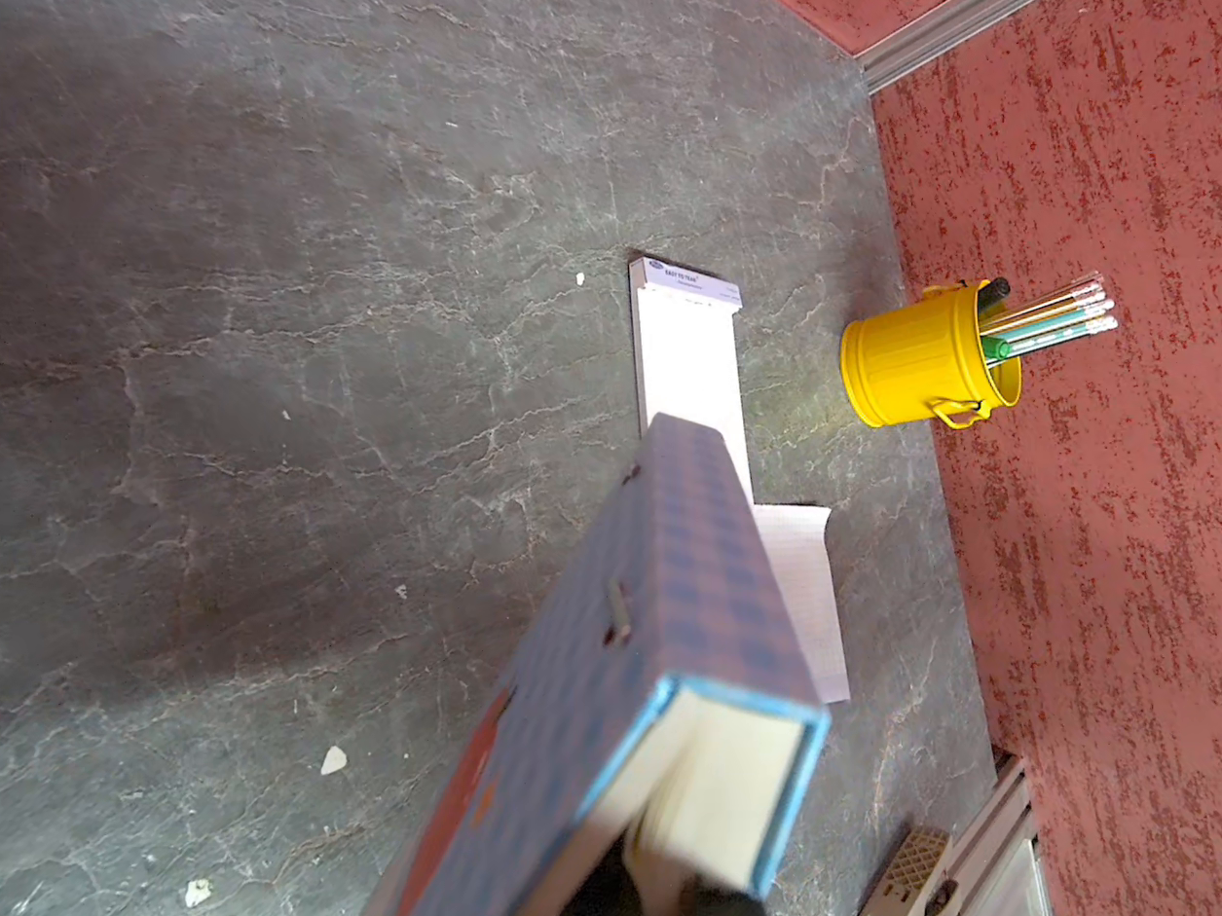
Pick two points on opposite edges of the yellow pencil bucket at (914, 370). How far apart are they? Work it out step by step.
Actual size ≈ 11.1 cm
Opposite edges: (850, 398), (981, 344)
Apparent size = sqrt((981 - 850)^2 + (398 - 344)^2) = 142 px
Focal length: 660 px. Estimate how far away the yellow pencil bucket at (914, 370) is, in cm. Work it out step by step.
Distance from the camera = focal length * actual size / apparent size = 660 * 11.1 / 142 = 51.6 cm
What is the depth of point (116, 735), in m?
0.20
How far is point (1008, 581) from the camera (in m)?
0.69
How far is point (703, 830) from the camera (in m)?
0.06
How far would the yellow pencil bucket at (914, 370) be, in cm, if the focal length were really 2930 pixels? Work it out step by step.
Distance from the camera = focal length * actual size / apparent size = 2930 * 11.1 / 142 = 229.0 cm
